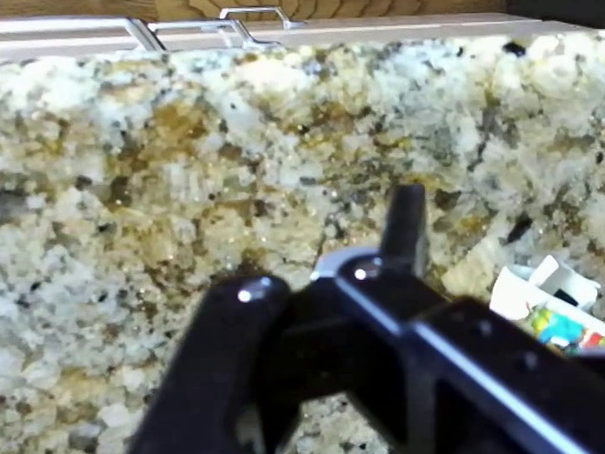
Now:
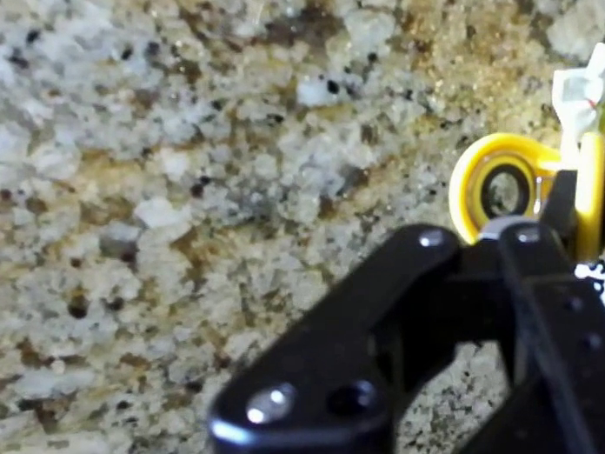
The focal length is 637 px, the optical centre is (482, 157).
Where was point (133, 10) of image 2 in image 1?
[110, 267]
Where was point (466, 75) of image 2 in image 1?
hidden
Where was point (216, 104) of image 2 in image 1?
[167, 334]
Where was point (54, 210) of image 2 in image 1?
[36, 412]
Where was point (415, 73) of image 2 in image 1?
hidden
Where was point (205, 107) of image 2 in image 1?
[159, 336]
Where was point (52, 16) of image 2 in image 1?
[51, 271]
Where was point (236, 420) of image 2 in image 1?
on the gripper
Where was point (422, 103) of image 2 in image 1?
hidden
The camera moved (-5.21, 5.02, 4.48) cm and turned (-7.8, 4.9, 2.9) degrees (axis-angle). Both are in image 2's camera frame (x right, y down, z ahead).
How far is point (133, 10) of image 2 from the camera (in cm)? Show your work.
In image 1: (110, 267)
Lens distortion: small
With the camera's turn undone = (110, 267) rotated by (7.8, -4.9, -2.9) degrees = (44, 204)
Parallax in y = 204 - 10 = 194 px
Pixels from centre = 204 - 157 = 47 px
Depth = (focal length * move down - pixels from centre * move ahead) / parallax = (637 * 5.02 - 47 * 4.48) / 194 = (3197.74 - 210.56) / 194 = 2987.18 / 194 = 15.4 cm
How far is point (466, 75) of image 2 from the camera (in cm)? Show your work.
In image 1: hidden, so can't triangulate
Estimated depth: about 18.4 cm
